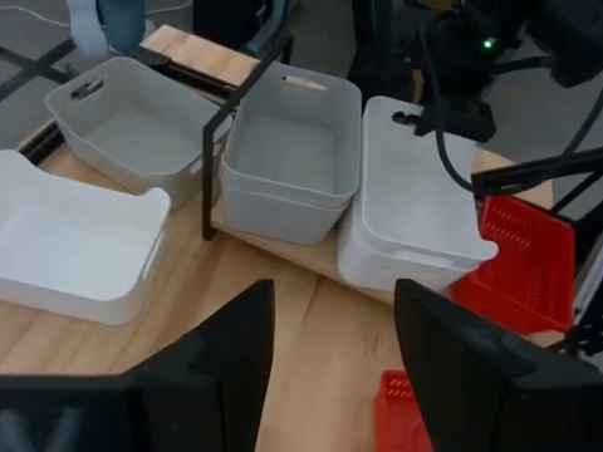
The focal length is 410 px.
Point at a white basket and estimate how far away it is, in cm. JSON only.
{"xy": [47, 240], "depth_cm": 45.5}
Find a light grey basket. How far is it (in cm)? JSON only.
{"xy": [131, 117], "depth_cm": 59.4}
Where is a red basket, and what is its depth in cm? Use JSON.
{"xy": [505, 300], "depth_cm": 42.2}
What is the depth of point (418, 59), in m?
0.392
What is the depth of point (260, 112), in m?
0.551
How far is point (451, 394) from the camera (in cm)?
7.5
